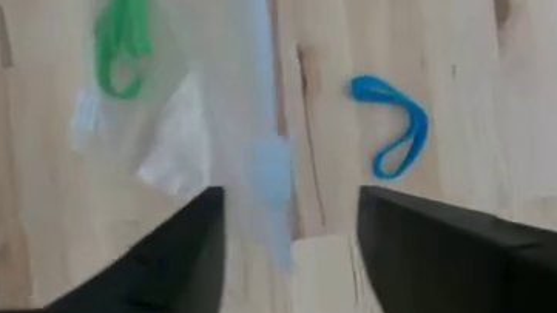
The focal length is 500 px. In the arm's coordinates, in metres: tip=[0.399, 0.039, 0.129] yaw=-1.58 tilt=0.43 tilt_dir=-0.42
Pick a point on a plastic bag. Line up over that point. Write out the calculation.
Plastic bag: at (181, 119)
Where the gripper would land: (216, 168)
Gap right in the picture ≈ -0.016 m
Gap up in the picture ≈ 0.023 m
Picture right, in the arm's axes = (cos(yaw), sin(yaw)) = (cos(-1.58), sin(-1.58)) = (-0.009, -1.000)
Picture up, in the arm's axes = (-sin(yaw), cos(yaw)) = (1.000, -0.009)
Move = gap right × picture right + gap up × picture up = -0.016 × (-0.009, -1.000) + 0.023 × (1.000, -0.009) = (0.023, 0.016) m
Goal = tip + move = (0.399, 0.039) + (0.023, 0.016) = (0.422, 0.055) m
Length of the move = √(0.023² + 0.016²) = 0.028 m
Already lined up (within 0.02 m)? 0.028 ≥ 0.02, so no
